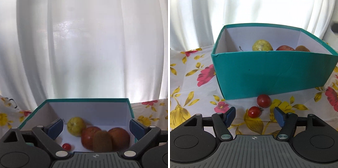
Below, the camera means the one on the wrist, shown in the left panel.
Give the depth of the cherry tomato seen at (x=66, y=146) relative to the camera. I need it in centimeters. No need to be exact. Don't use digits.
thirty centimetres
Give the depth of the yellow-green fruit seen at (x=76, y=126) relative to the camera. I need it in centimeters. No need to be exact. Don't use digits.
thirty-four centimetres
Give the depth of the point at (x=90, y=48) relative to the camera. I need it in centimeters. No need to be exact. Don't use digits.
forty-three centimetres
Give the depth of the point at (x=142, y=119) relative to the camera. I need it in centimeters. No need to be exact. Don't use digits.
thirty-eight centimetres
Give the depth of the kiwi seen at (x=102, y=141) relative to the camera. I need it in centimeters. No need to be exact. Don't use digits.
twenty-four centimetres
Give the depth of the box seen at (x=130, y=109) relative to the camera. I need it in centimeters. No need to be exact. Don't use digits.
twenty-nine centimetres
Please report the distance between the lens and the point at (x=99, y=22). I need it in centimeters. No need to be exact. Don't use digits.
thirty-nine centimetres
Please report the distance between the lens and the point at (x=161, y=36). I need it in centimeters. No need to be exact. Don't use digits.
thirty-seven centimetres
